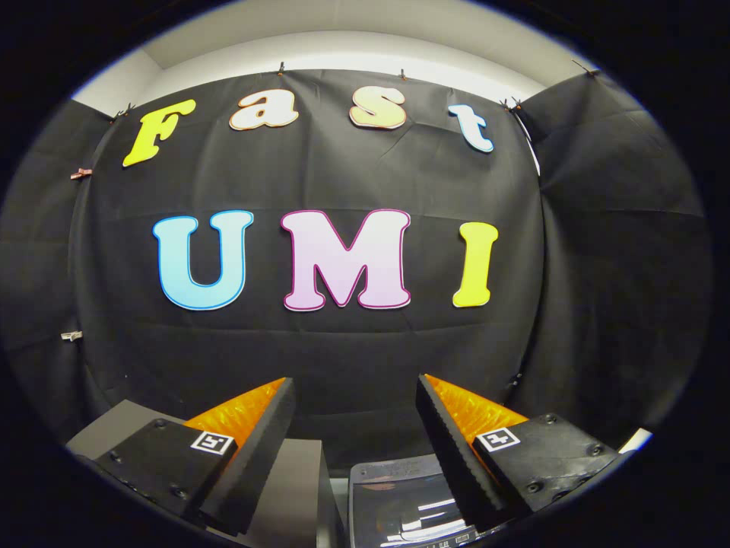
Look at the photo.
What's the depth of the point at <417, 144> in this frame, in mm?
280 mm

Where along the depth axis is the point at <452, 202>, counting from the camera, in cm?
30.0 cm

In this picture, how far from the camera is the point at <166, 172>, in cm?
19.0 cm

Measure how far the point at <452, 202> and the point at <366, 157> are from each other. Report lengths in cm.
13.2 cm

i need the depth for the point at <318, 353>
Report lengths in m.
0.269 m

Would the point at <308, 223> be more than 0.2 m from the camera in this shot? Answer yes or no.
yes

